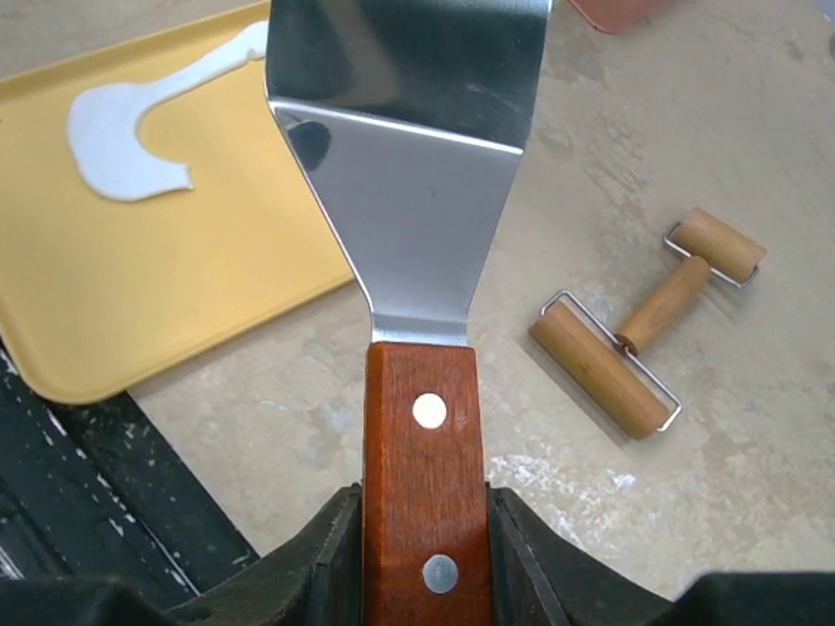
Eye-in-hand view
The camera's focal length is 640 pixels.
From the lens, the yellow tray at x=118, y=281 is about 39.4 centimeters away.
The wooden roller at x=593, y=363 has a width of 3.1 centimeters.
The longest measurement of the wooden roller at x=593, y=363 is around 10.4 centimeters.
The distance of the yellow tray at x=118, y=281 from the wooden roller at x=593, y=363 is about 30.3 centimeters.
